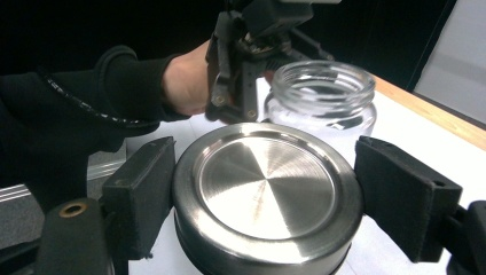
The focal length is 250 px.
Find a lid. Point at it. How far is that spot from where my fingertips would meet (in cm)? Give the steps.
Where the fingertips would meet: pixel (262, 151), depth ≈ 11.2 cm
Lid: pixel (268, 201), depth ≈ 7.8 cm
Ahead = object depth - fingertip depth = 7.8 - 11.2 = -3.4 cm
Right of the fingertips ≈ -0.1 cm
Down from the fingertips ≈ 1.3 cm
Straight-line distance = √(ahead² + right² + down²) = √((-3.4)² + (-0.1)² + 1.3²) = 3.6 cm
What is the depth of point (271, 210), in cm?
7.6
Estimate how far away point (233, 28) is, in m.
0.180
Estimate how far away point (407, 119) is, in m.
0.449
